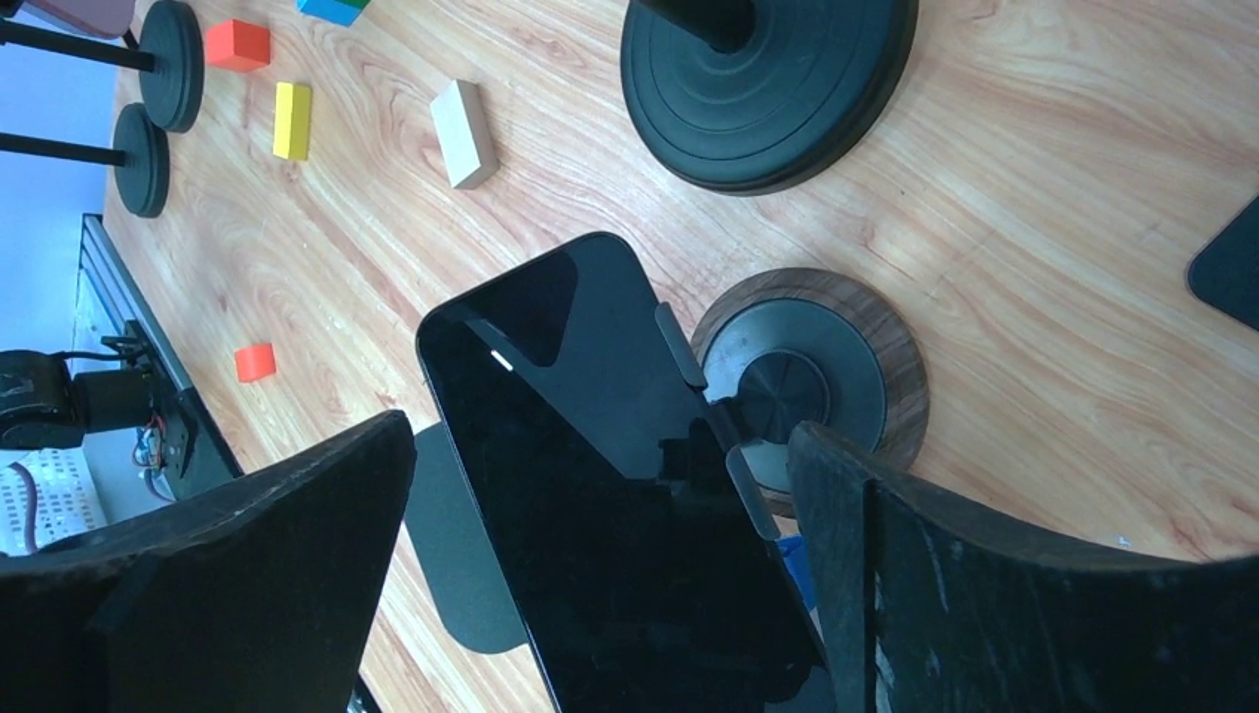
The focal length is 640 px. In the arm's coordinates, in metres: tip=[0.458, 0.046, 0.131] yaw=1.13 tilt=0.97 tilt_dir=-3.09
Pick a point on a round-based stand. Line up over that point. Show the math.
Round-based stand: at (753, 110)
Going straight down, the gripper lands at: (670, 411)
Gap right in the image ≈ -0.003 m
Gap up in the image ≈ 0.098 m
Image right, in the arm's axes = (cos(yaw), sin(yaw)) = (cos(1.13), sin(1.13)) = (0.427, 0.904)
Image up, in the arm's axes = (-sin(yaw), cos(yaw)) = (-0.904, 0.427)
Move = gap right × image right + gap up × image up = -0.003 × (0.427, 0.904) + 0.098 × (-0.904, 0.427) = (-0.090, 0.039) m
New position = tip + move = (0.458, 0.046) + (-0.090, 0.039) = (0.368, 0.085) m
Length of the move = √((-0.090)² + 0.039²) = 0.098 m
Lined up before moving (within 0.02 m)? 0.098 ≥ 0.02, so no
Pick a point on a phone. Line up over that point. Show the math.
Phone: at (649, 580)
Going straight down, the gripper lands at: (670, 411)
Gap right in the image ≈ 0.001 m
Gap up in the image ≈ -0.044 m
Image right, in the arm's axes = (cos(yaw), sin(yaw)) = (cos(1.13), sin(1.13)) = (0.427, 0.904)
Image up, in the arm's axes = (-sin(yaw), cos(yaw)) = (-0.904, 0.427)
Move = gap right × image right + gap up × image up = 0.001 × (0.427, 0.904) + (-0.044) × (-0.904, 0.427) = (0.040, -0.018) m
New position = tip + move = (0.458, 0.046) + (0.040, -0.018) = (0.498, 0.028) m
Length of the move = √(0.040² + (-0.018)²) = 0.044 m
Lined up before moving (within 0.02 m)? 0.044 ≥ 0.02, so no
